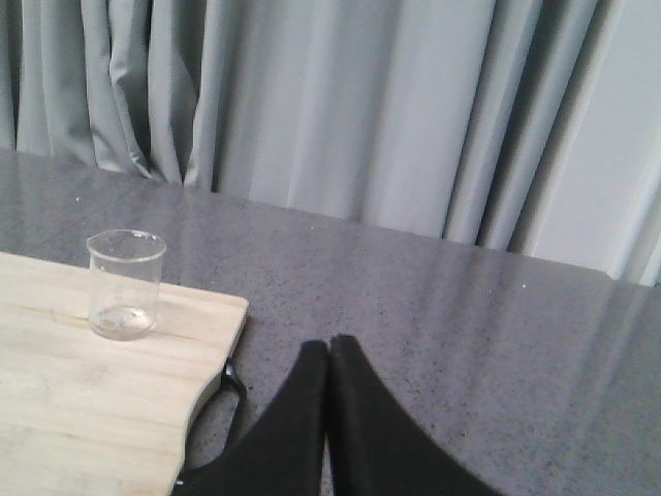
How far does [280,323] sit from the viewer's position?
1.417ft

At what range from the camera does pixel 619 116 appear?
0.661m

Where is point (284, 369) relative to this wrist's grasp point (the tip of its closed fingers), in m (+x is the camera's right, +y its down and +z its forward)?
(-0.037, 0.066, 0.256)

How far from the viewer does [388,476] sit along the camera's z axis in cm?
6.4

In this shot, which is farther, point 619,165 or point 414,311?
point 619,165

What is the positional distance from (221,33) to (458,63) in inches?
12.06

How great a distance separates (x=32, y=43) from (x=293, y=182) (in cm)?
38.8

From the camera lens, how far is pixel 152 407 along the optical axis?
28.5 centimetres

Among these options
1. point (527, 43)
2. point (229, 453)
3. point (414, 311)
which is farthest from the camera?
point (527, 43)

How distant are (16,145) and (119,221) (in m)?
0.302

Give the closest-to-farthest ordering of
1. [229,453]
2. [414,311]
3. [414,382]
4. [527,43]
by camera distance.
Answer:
[229,453]
[414,382]
[414,311]
[527,43]

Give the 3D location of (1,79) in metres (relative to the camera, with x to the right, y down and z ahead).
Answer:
(-0.462, -0.219, 0.707)

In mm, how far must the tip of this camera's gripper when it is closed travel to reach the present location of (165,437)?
189

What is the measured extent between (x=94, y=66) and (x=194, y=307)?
1.468 ft

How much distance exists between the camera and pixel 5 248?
18.40 inches

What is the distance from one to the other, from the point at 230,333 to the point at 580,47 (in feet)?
1.910

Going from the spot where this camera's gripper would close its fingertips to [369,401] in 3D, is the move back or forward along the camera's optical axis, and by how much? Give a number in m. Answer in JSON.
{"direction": "back", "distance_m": 0.032}

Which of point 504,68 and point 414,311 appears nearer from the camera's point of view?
point 414,311

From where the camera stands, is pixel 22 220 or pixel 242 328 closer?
pixel 242 328

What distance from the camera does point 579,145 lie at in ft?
2.228

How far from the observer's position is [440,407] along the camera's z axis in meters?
0.366

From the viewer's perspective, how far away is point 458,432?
13.55 inches

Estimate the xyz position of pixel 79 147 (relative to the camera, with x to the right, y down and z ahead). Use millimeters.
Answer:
(-365, -128, 728)

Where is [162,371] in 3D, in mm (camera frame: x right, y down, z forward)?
(-107, 84, 317)

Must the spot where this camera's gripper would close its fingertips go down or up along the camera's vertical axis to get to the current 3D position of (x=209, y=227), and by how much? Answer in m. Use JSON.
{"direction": "up", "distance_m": 0.043}

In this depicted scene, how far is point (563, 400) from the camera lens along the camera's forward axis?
0.406 meters

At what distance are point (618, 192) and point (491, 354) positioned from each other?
385 mm
